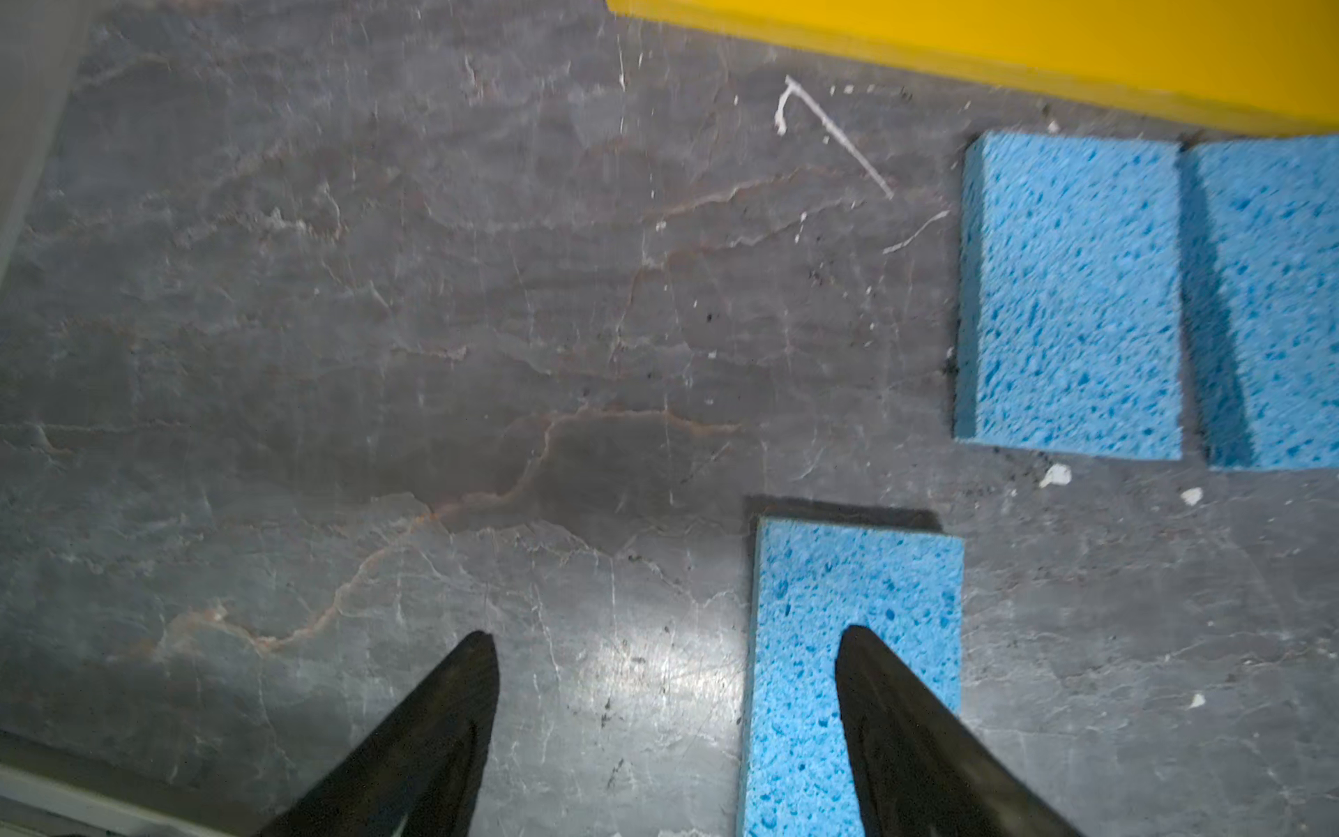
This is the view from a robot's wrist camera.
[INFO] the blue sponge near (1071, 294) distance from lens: 0.183 meters.
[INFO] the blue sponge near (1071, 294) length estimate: 0.118 meters.
